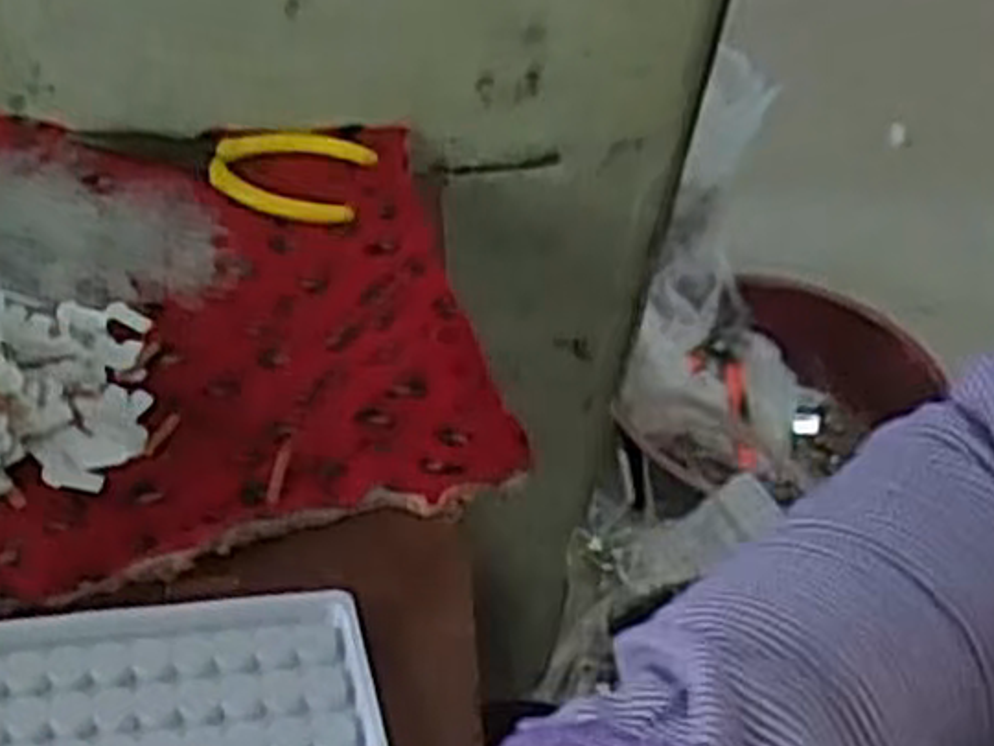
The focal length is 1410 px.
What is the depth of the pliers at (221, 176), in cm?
56.2
